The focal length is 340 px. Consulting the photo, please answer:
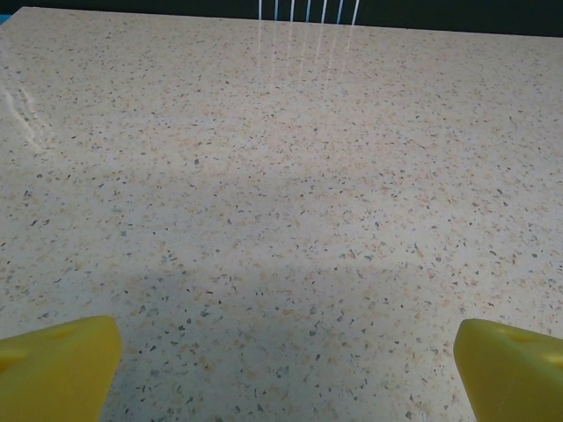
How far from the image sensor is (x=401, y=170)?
0.245m

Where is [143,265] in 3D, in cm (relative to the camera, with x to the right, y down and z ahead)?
(-7.4, 3.0, 18.3)

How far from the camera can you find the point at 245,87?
301mm

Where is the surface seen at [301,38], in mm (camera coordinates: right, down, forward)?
(22, -188, 371)

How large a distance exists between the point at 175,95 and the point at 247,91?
0.061m

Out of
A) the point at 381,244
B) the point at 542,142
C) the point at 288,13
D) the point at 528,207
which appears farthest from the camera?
the point at 288,13

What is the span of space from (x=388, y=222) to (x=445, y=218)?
1.55 inches

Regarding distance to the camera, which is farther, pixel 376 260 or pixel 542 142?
pixel 542 142

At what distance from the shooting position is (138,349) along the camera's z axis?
155mm

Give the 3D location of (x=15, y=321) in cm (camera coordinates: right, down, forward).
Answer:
(-12.5, 5.2, 16.0)

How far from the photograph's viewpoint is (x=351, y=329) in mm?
168

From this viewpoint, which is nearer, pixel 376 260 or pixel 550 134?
pixel 376 260

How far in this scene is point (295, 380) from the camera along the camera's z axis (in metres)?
0.151

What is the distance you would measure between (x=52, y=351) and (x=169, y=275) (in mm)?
110

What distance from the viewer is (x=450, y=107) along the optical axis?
303 mm

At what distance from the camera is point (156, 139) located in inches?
9.81

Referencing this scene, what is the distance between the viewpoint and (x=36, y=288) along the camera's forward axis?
0.170 m

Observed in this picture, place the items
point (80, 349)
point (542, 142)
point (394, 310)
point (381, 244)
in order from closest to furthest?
point (80, 349), point (394, 310), point (381, 244), point (542, 142)

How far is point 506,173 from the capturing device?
0.821 ft

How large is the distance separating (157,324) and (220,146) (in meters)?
0.133

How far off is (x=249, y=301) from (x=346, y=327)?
0.050 meters

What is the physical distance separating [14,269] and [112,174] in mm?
77

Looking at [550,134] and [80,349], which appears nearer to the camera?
[80,349]
